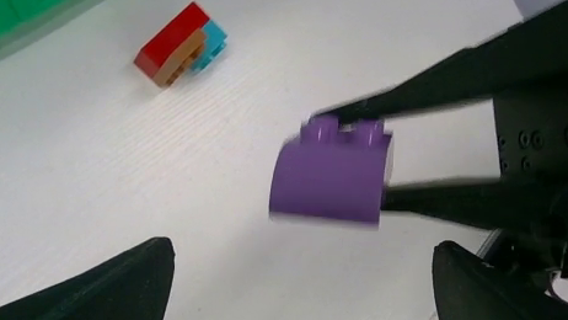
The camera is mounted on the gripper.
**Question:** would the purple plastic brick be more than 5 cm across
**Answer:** no

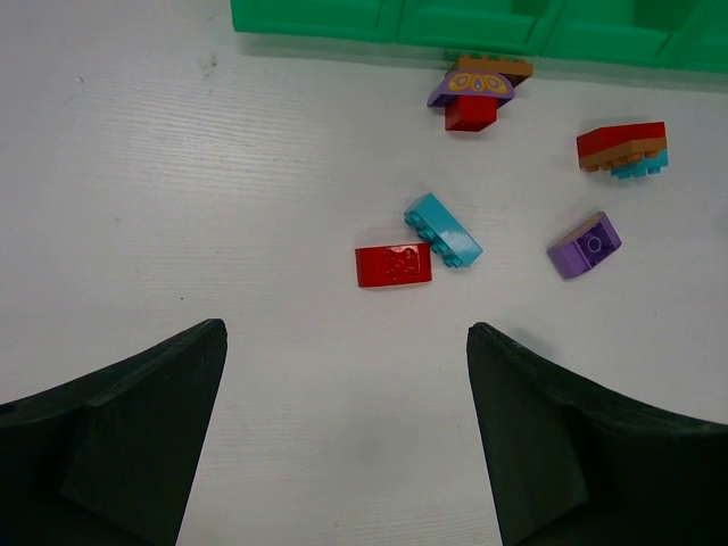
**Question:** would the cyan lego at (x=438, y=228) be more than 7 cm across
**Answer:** no

